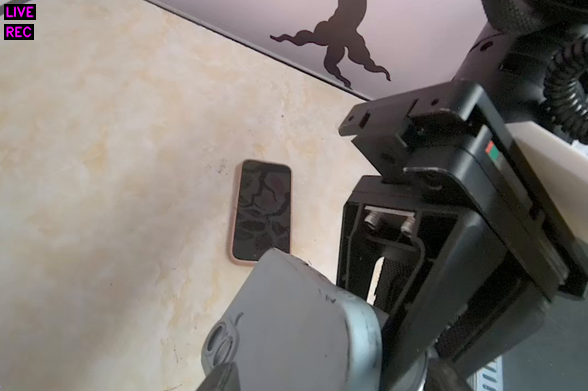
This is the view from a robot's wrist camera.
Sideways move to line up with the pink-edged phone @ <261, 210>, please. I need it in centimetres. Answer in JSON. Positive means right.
{"right_cm": -8.5}

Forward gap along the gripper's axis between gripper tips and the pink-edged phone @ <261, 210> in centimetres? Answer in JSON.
{"answer_cm": 34.6}

